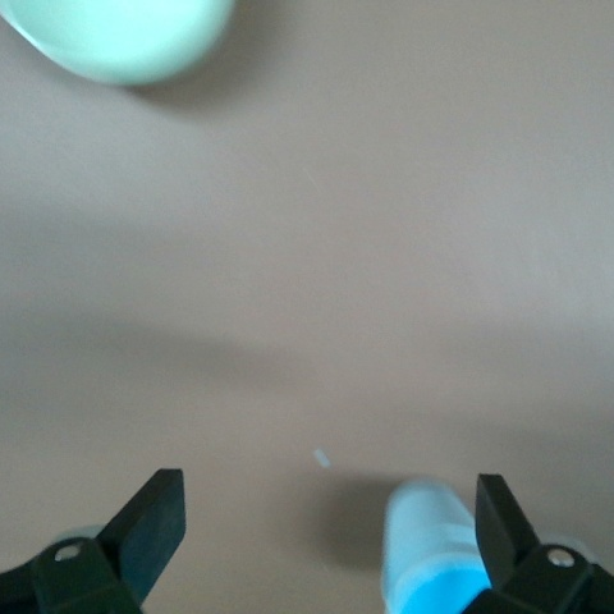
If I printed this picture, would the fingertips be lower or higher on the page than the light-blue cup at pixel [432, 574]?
higher
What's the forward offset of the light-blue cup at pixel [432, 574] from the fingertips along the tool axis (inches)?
3 inches
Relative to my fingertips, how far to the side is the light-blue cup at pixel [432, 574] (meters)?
right 0.05 meters
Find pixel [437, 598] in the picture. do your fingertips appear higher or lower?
higher
